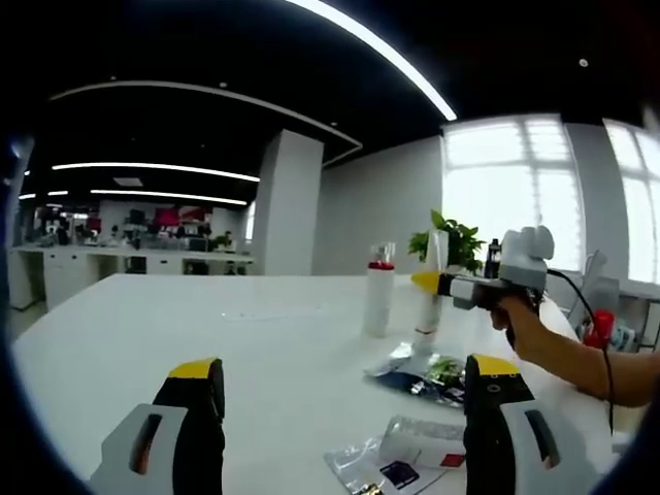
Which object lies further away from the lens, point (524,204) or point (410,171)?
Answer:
point (410,171)
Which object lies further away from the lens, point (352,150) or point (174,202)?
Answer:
point (174,202)
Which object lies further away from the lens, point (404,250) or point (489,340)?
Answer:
point (404,250)
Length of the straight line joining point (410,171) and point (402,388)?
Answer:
9 feet
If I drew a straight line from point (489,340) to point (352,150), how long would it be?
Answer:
11 feet
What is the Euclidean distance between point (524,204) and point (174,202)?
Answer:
20 feet
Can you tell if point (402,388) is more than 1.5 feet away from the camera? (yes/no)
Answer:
no
